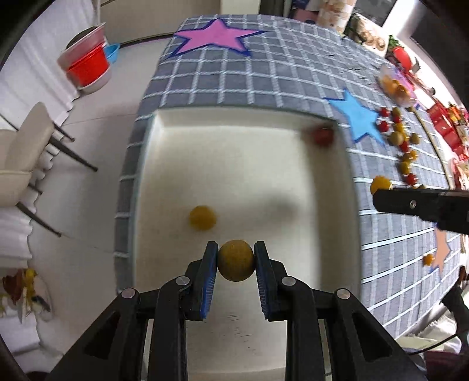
Viewed upside down, would the blurred red fruit near 321,135 look lower in the photo than the olive-brown fruit near 236,260?
Answer: yes
Is the horizontal gap from the blurred red fruit near 321,135 to the left edge bigger than half the image width?
Answer: yes
Explaining to a person looking back at the camera: is the olive-brown fruit near 236,260 on their right or left relative to the blurred red fruit near 321,135?
Answer: right
Ranking the objects by how close they appear to the image's bottom edge, closest first, does the olive-brown fruit near 236,260 rank above the blurred red fruit near 321,135?
Answer: yes
